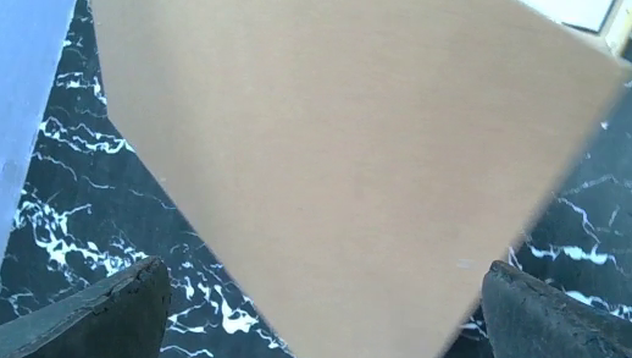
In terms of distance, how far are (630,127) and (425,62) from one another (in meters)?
0.261

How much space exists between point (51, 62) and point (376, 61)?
0.566 meters

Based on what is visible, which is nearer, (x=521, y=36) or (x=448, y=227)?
(x=521, y=36)

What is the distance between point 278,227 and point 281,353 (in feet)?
0.630

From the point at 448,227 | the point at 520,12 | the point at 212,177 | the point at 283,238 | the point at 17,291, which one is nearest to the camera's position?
the point at 520,12

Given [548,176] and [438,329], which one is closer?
[548,176]

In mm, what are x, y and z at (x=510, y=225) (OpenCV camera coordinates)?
(74, 18, 198)

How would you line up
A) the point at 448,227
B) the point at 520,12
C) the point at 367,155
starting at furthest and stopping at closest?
the point at 367,155, the point at 448,227, the point at 520,12

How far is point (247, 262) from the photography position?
390mm

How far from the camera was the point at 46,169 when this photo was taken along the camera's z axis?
64.3cm

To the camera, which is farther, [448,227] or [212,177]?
[212,177]

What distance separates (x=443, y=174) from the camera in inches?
8.46

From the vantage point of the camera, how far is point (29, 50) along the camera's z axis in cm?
63.3

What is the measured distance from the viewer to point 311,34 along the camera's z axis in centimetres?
24.7

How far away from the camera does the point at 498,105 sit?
0.603 ft

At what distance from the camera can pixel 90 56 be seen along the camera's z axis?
0.636 m

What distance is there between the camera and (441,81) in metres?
0.199

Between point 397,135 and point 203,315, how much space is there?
360 mm

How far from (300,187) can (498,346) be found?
0.588ft

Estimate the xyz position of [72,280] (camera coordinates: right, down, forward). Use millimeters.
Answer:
(-276, 116, 600)

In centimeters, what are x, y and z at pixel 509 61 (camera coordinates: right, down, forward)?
(6.4, -3.9, 17.5)

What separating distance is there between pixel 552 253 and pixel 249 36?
10.76 inches

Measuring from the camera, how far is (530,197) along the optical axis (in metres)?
0.186
